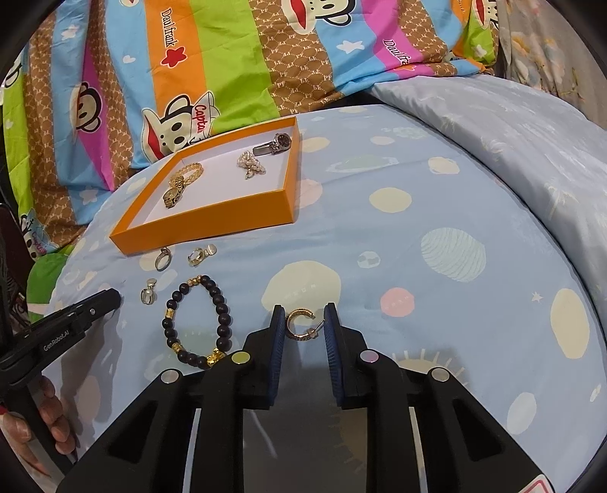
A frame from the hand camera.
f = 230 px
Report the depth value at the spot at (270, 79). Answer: about 16.4 inches
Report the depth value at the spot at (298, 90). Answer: about 16.6 inches
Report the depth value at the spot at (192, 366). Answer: about 4.8 inches
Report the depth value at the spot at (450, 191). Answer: about 6.9 inches
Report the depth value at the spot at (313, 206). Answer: about 7.7 inches
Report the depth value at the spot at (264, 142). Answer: about 12.7 inches
